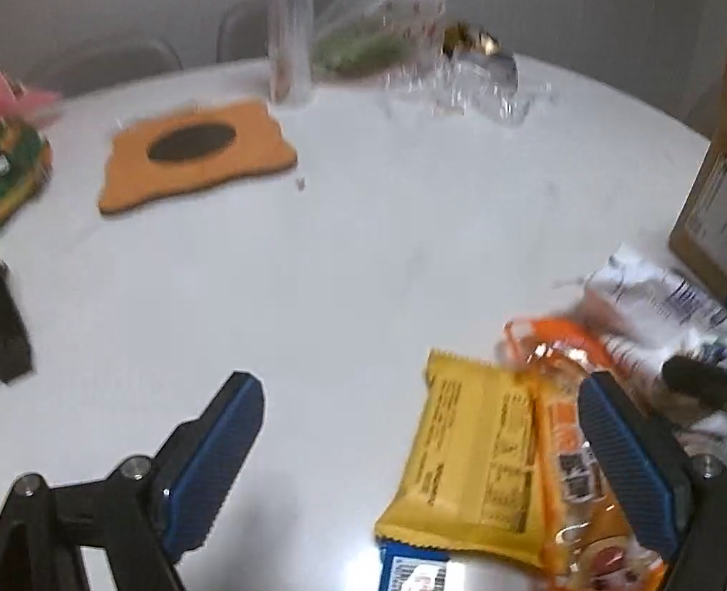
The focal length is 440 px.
Tell me if the white table located at (353, 237) is farther away than the yellow packet located at (470, 458). Write 1 for yes and 0 for no. 1
Distance of the yellow packet located at (470, 458) relative to the white table located at (353, 237)? Use a full sentence. Between the white table located at (353, 237) and the yellow packet located at (470, 458), the distance is 17.9 cm.
depth of pixel (486, 431)
Use a full sentence. In this image, the depth of pixel (486, 431) is roughly 17.9 cm.
From the camera, how far is pixel (647, 526)? Tell me briefly. Pixel (647, 526) has a depth from the camera of 6.6 cm.
hey which is further back, pixel (507, 415) or pixel (711, 23)
Use a full sentence. Out of pixel (507, 415) and pixel (711, 23), the one further from the camera is pixel (711, 23).
How far back from the lens is pixel (209, 132)? Use a full sentence. From the viewpoint of this photo, pixel (209, 132) is 41.1 cm away.
